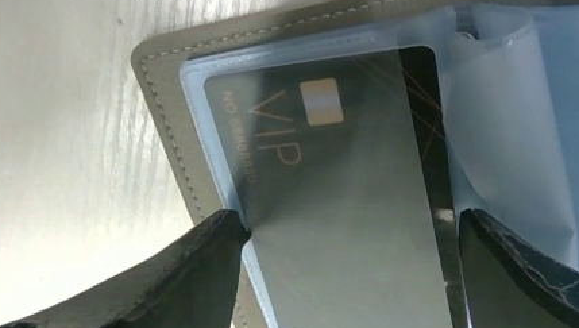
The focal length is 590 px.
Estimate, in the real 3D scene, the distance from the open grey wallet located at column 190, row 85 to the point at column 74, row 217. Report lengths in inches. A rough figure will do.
2 in.
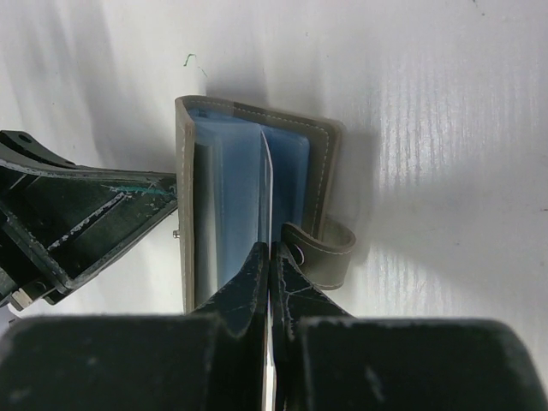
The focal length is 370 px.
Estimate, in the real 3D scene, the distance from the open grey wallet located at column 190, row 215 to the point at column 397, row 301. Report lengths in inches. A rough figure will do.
4 in.
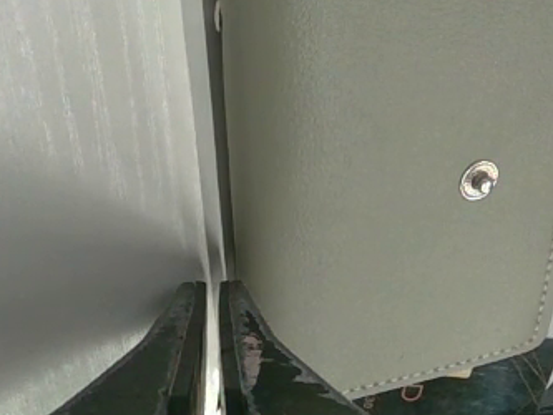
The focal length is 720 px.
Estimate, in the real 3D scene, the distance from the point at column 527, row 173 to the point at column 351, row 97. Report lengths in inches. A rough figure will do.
2 in.
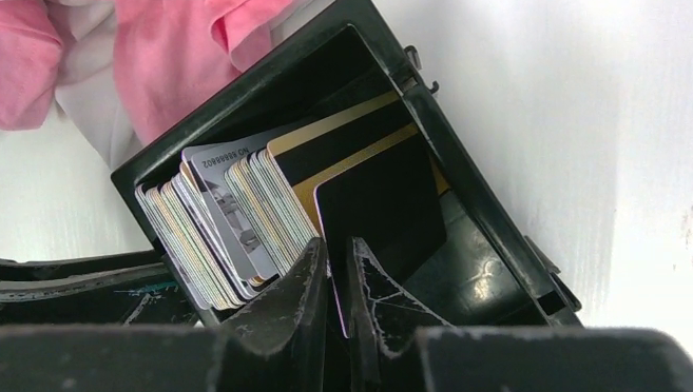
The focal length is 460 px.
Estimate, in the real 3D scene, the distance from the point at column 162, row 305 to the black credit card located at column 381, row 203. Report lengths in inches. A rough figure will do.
4 in.
